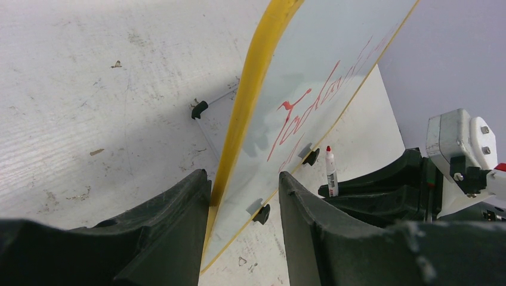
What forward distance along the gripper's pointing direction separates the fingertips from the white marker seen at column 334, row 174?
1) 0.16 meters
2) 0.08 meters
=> 2) 0.08 meters
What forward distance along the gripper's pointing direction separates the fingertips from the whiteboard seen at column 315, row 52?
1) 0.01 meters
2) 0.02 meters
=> 2) 0.02 meters
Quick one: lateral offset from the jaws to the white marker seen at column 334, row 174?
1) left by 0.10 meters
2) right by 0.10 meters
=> 2) right by 0.10 meters
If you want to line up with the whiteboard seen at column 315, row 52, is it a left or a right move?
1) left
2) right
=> 2) right
